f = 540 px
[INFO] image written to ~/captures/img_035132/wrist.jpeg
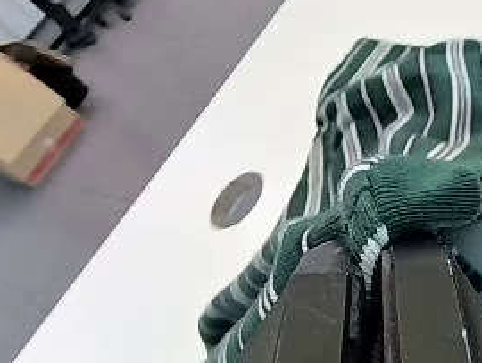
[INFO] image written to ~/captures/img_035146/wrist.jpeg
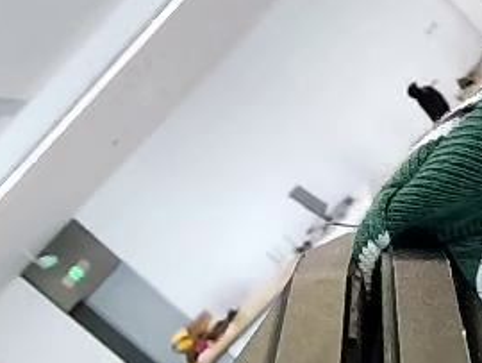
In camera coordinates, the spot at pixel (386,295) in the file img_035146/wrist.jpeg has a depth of 2.7 in.
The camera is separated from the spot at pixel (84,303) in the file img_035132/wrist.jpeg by 19.4 in.
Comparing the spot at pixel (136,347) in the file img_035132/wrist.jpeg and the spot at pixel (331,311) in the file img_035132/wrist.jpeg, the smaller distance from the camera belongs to the spot at pixel (331,311) in the file img_035132/wrist.jpeg.
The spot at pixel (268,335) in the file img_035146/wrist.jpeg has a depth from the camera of 2.8 in.
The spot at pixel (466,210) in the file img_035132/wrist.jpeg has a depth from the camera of 3.6 in.
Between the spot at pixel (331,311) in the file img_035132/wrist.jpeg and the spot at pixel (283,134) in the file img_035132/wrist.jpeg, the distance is 15.2 in.
